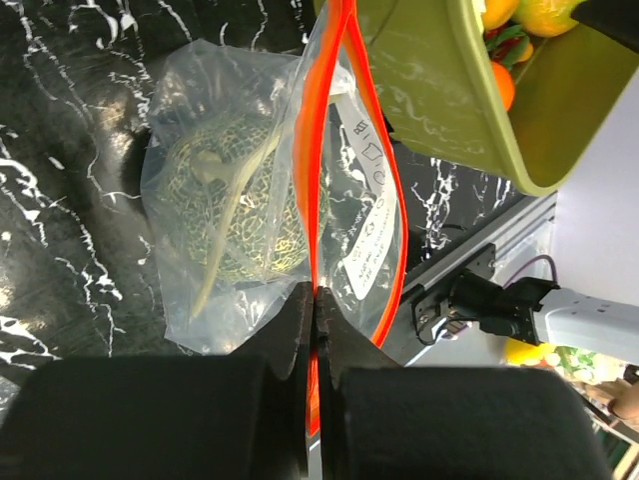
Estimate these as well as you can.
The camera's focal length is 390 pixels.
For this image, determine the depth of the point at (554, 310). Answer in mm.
469 mm
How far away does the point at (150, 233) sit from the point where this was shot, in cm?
31.8 cm
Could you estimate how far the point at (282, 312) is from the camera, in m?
0.111 m
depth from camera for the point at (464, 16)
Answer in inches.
8.5 in
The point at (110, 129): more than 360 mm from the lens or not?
nope
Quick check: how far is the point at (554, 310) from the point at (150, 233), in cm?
45.8 cm
